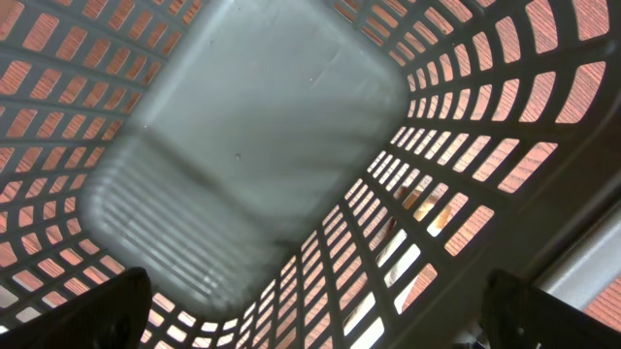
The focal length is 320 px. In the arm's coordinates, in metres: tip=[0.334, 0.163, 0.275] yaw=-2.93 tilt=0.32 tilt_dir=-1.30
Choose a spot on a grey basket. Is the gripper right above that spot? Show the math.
Grey basket: pixel (499, 145)
Where the gripper would land: (315, 174)
Error right in the image ~ 0.097 m
Error up in the image ~ 0.039 m
Image right, in the arm's axes = (cos(yaw), sin(yaw)) = (cos(-2.93), sin(-2.93)) = (-0.978, -0.210)
Image up, in the arm's axes = (-sin(yaw), cos(yaw)) = (0.210, -0.978)
Move = error right * image right + error up * image up = 0.097 * (-0.978, -0.210) + 0.039 * (0.210, -0.978) = (-0.087, -0.059) m
Goal = tip + move = (0.334, 0.163) + (-0.087, -0.059) = (0.247, 0.104) m
Distance to move = sqrt((-0.087)**2 + (-0.059)**2) = 0.105 m
Lined up (within 0.02 m)? 0.105 >= 0.02, so no
